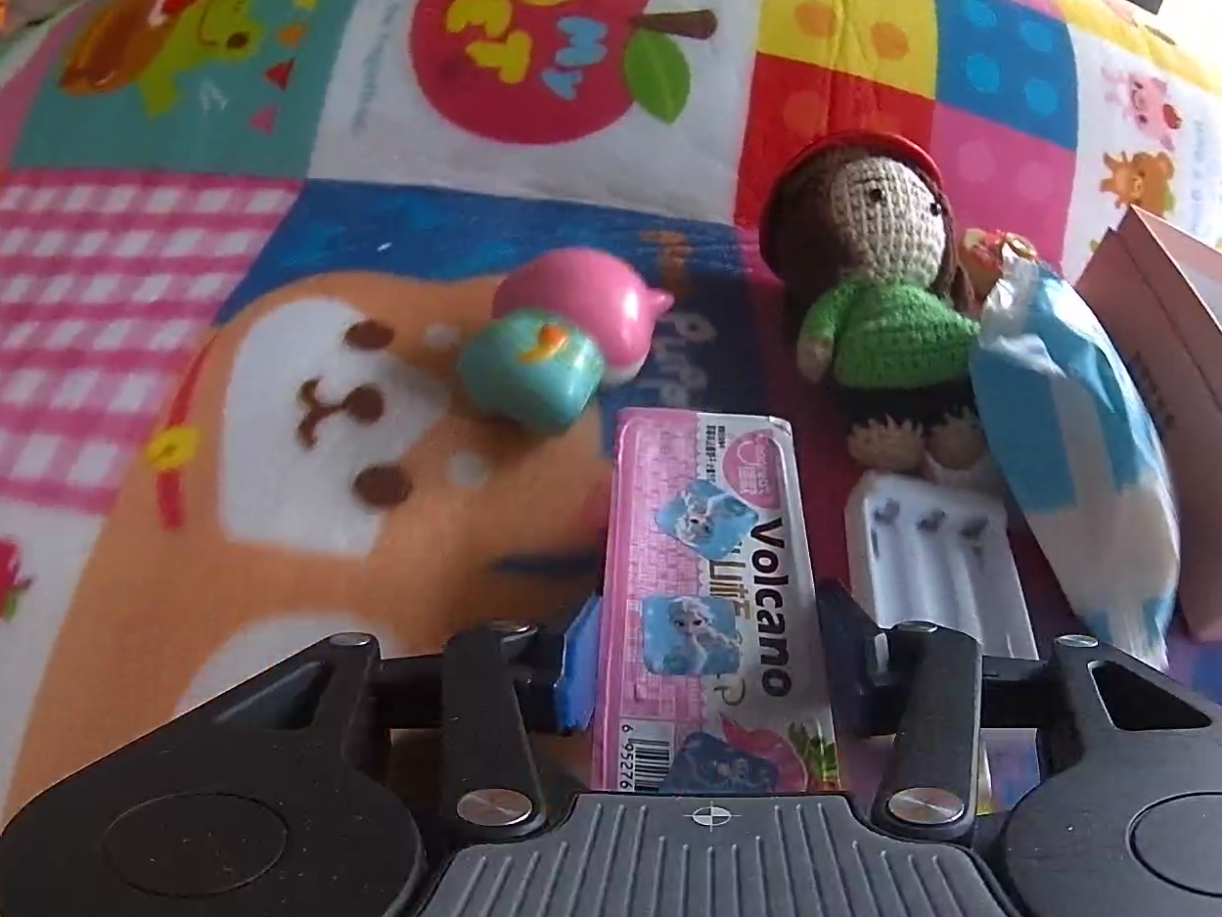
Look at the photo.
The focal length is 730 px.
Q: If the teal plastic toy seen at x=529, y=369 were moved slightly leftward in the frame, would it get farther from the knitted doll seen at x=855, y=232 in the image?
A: yes
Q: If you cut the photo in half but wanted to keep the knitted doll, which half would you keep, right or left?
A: right
